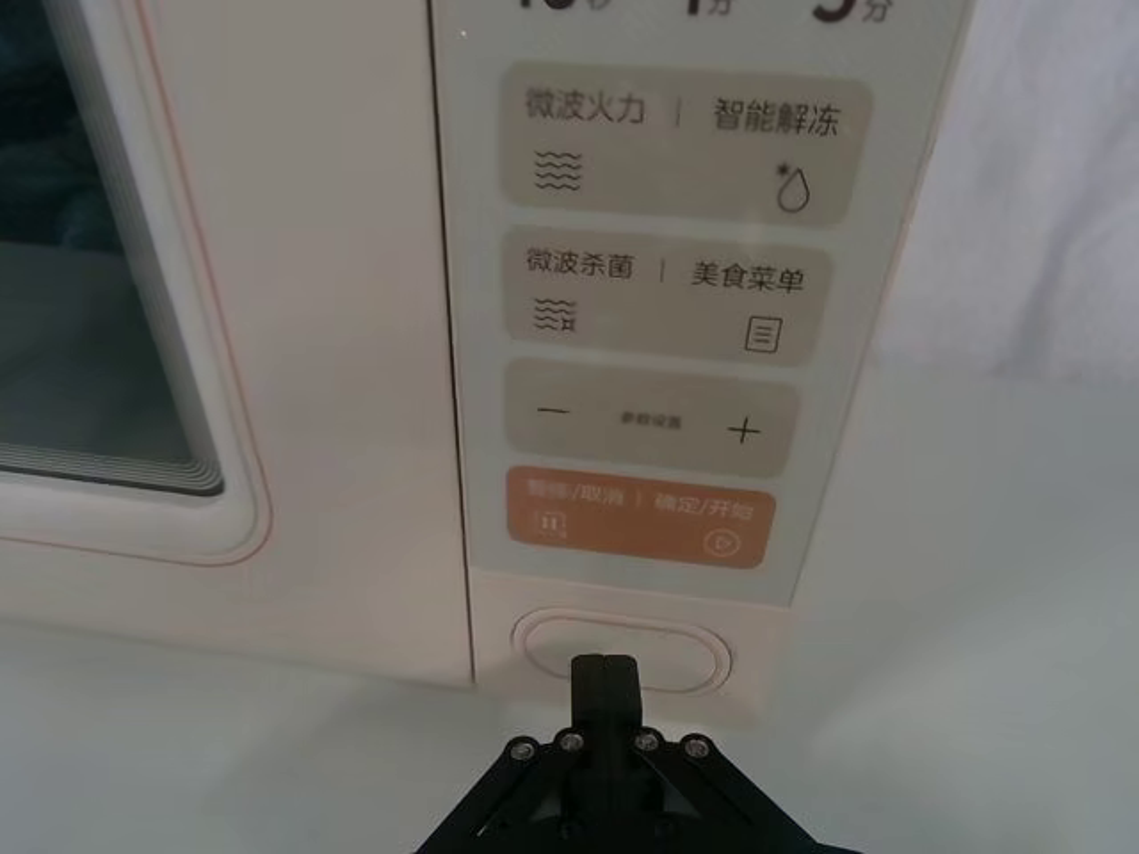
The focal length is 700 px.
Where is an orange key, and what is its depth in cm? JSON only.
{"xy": [639, 516], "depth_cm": 15.8}
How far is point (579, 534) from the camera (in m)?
0.163
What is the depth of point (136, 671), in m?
0.221
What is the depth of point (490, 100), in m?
0.113
